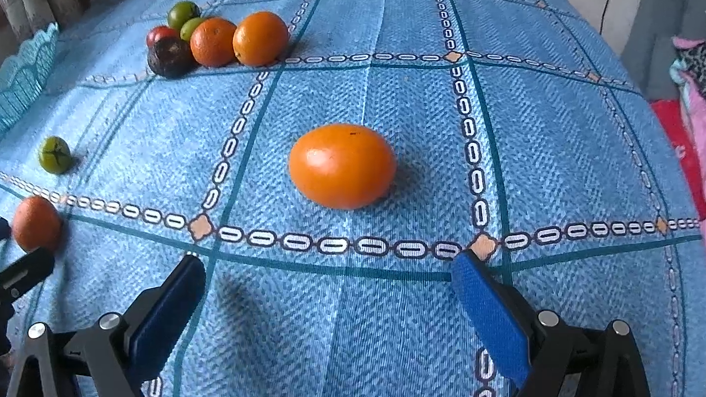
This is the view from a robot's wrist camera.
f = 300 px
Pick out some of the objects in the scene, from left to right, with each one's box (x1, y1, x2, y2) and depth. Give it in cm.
red tomato: [146, 26, 179, 48]; 22.0 cm
dark purple fruit: [147, 37, 198, 79]; 19.8 cm
green fruit: [168, 1, 201, 30]; 24.3 cm
green fruit: [180, 17, 206, 42]; 21.5 cm
orange fruit: [190, 17, 236, 67]; 19.2 cm
orange fruit: [234, 11, 289, 67]; 18.4 cm
orange fruit: [289, 124, 397, 209]; 10.9 cm

